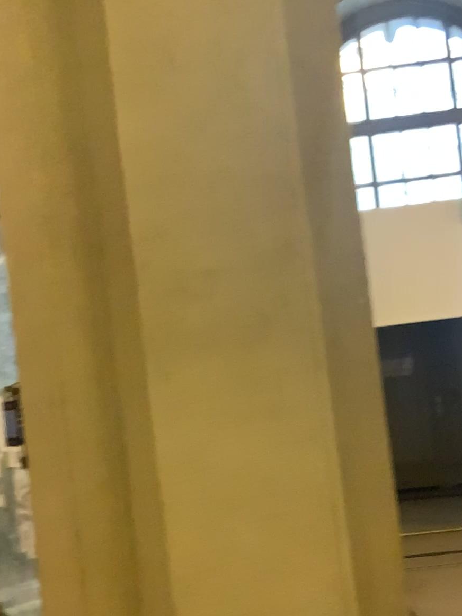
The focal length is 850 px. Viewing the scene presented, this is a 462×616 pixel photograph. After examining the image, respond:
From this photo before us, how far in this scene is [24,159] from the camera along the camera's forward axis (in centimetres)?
278

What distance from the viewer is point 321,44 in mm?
2974

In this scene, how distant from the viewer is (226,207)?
2.65m

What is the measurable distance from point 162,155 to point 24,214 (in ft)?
1.65

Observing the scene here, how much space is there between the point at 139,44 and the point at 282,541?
5.22ft

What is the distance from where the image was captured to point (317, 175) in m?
2.86

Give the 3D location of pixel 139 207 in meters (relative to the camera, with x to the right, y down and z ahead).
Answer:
(-0.28, -0.31, 2.61)

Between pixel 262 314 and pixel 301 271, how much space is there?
0.66 ft

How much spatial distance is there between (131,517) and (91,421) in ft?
1.05

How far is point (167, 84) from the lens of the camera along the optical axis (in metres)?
2.67

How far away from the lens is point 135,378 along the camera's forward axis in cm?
260

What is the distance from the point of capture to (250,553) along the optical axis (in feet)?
8.37

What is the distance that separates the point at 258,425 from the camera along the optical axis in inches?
102

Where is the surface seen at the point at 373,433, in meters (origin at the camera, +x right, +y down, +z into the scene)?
(0.49, 0.43, 2.87)

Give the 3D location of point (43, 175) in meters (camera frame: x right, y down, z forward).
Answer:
(-0.58, -0.41, 2.70)

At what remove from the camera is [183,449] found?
8.37ft
